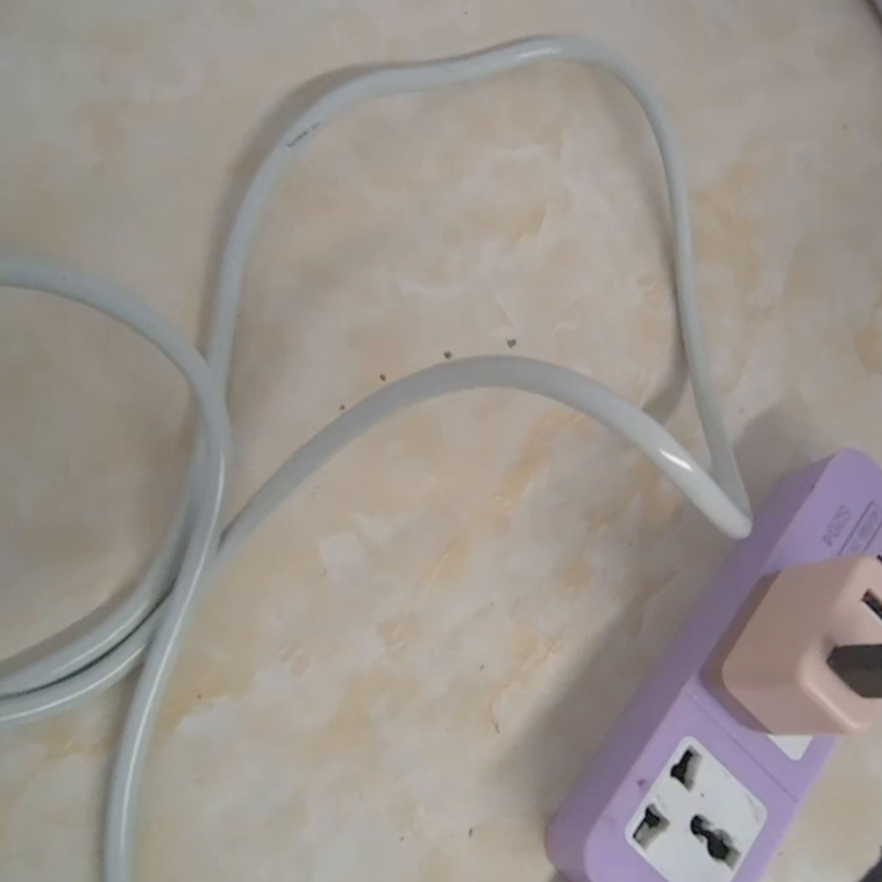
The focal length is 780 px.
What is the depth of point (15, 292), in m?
0.222
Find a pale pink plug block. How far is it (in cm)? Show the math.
Position in the image: (832, 604)
Edges: (770, 731), (875, 557)
Span in the image = sqrt((875 - 770)^2 + (731 - 557)^2) = 203 px
Real span: about 5.3 cm
Distance = focal length * real span / span in the image = 780 * 5.3 / 203 = 20.4 cm
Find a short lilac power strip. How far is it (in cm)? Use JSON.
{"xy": [669, 827], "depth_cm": 21.6}
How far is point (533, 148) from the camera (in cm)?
28.4
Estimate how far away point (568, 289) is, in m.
0.275
